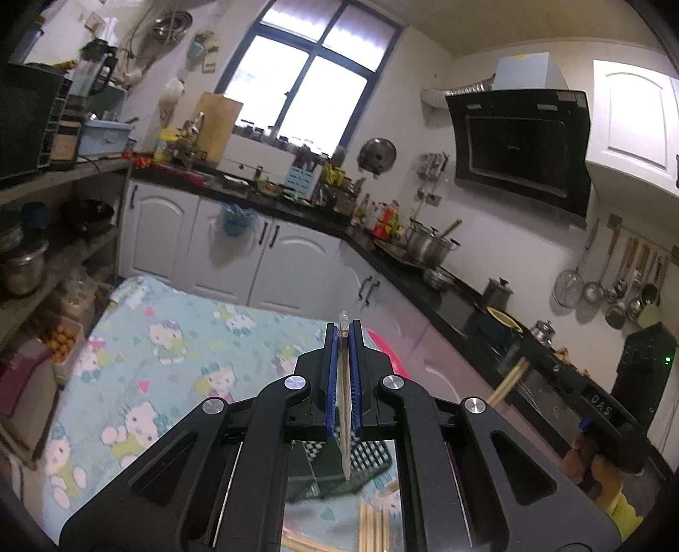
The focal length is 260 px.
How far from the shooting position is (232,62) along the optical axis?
132.3cm

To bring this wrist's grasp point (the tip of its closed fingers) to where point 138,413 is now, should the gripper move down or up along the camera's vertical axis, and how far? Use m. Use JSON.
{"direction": "down", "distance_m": 0.184}

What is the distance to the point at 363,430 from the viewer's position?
0.213ft

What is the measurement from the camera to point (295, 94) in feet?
5.304

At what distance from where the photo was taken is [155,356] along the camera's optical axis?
38.6 centimetres

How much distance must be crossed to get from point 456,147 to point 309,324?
1.333 meters

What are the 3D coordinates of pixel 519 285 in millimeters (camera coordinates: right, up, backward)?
(853, -70, -1026)

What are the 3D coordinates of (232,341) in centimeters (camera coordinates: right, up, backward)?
(-23.9, -15.9, -53.7)

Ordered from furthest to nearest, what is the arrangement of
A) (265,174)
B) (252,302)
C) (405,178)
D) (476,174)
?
(405,178)
(265,174)
(252,302)
(476,174)

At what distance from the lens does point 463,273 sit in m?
1.356

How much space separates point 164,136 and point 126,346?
60.22 inches

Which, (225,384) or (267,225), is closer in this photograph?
(225,384)

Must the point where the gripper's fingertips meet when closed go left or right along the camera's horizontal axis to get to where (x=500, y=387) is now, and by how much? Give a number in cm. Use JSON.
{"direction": "right", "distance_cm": 13.9}

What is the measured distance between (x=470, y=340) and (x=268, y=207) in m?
1.095

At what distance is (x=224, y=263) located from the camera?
52.08 inches

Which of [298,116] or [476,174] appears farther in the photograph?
[298,116]

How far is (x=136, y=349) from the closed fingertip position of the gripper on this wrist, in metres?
0.469

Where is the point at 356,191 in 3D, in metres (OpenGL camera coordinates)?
(0.132, 0.588, -1.889)

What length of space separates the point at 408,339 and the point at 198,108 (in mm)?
1803

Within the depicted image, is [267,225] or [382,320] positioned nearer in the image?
[382,320]

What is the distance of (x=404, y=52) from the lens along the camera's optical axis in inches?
62.97

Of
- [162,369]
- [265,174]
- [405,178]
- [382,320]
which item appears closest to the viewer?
[162,369]

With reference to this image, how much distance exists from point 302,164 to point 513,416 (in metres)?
1.844

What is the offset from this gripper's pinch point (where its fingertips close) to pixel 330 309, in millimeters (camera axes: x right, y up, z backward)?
(-48, -181, -1312)

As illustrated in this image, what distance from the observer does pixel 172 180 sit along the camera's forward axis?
104.3 centimetres

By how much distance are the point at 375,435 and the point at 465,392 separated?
0.702 meters

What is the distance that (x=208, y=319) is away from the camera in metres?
0.565
